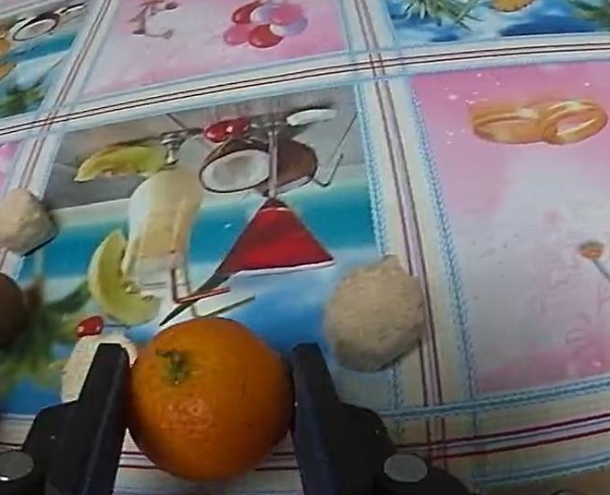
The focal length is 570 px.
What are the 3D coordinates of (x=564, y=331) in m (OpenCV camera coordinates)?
(0.071, 0.023, 0.143)

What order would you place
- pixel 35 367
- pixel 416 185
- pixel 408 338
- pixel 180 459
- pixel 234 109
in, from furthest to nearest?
pixel 234 109
pixel 416 185
pixel 35 367
pixel 408 338
pixel 180 459

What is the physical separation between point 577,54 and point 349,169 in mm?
116

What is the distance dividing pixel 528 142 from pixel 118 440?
15.8cm

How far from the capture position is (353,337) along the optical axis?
13.5 cm

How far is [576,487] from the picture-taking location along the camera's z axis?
0.118m

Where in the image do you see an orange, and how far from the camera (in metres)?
[211,400], 0.101 metres

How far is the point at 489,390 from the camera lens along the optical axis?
13.7 cm

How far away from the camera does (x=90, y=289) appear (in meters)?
0.174

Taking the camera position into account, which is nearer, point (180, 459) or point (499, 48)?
point (180, 459)

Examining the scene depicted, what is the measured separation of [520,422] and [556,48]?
0.158m

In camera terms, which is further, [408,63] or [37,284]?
[408,63]

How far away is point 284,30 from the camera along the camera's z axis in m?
0.248

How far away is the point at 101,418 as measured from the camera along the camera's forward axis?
0.294 feet

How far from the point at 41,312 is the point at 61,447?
0.102 meters

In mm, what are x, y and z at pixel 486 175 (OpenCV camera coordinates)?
(60, -23, 179)

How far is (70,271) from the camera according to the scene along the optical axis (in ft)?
0.590

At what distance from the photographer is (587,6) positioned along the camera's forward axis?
231mm
